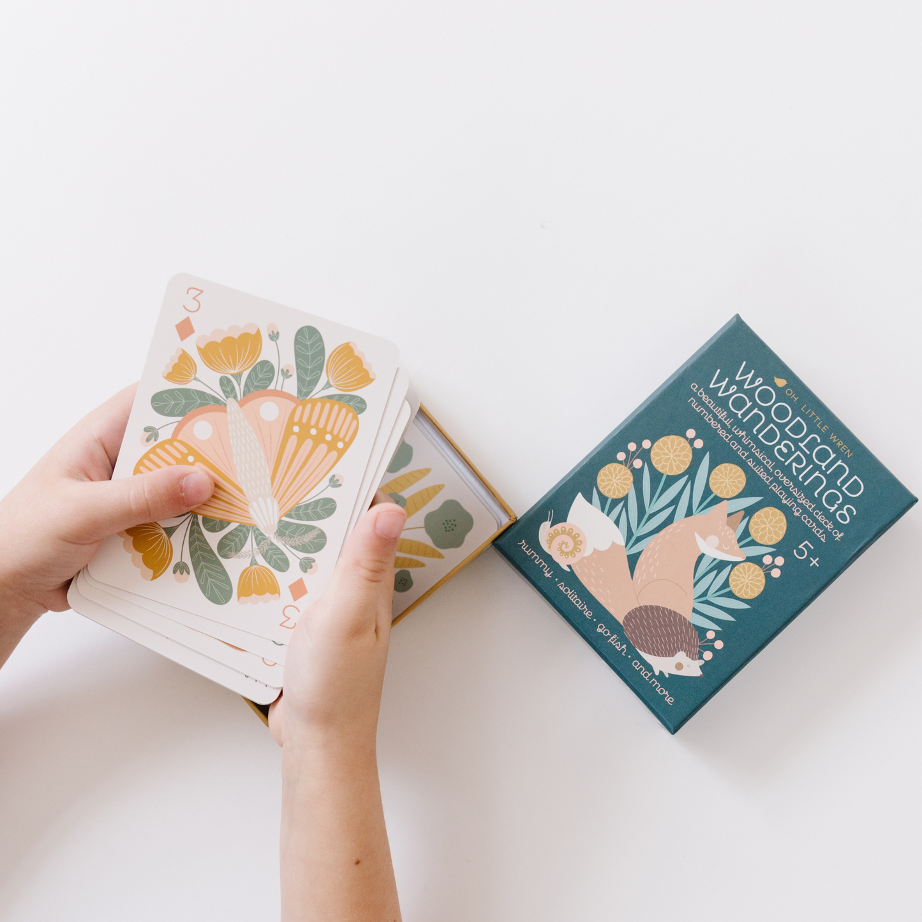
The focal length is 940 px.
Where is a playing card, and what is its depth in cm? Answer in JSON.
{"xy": [252, 455], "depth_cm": 34.3}
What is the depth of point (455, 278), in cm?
39.4
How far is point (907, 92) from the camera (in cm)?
39.0
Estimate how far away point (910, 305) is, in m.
0.39
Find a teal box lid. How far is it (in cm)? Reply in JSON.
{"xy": [706, 524], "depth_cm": 36.9}
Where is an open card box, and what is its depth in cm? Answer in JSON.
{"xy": [435, 515], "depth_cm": 37.3}
